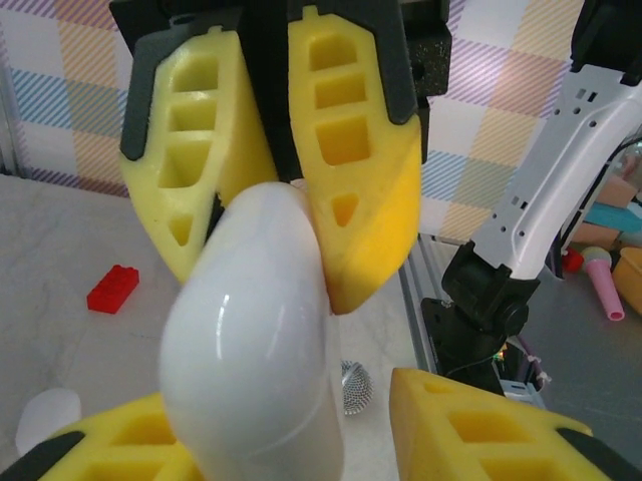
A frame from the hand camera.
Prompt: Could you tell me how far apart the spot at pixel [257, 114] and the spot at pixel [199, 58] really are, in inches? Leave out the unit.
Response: 0.7

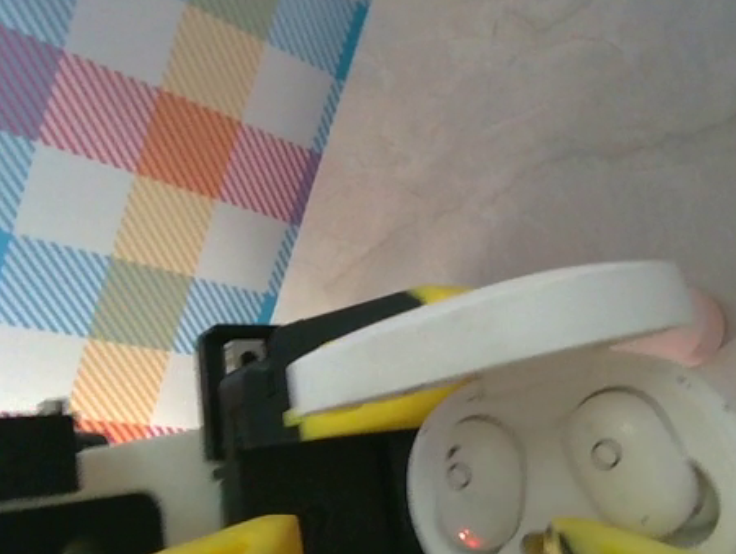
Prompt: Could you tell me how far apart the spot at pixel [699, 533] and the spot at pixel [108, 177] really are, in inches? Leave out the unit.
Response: 25.7

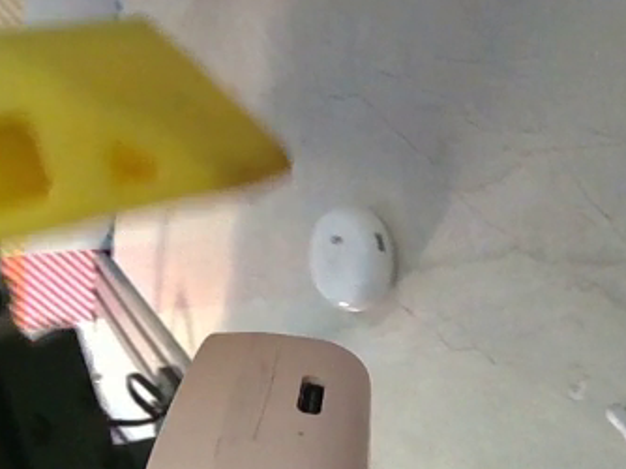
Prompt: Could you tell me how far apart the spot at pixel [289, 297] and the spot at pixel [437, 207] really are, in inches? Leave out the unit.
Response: 5.4

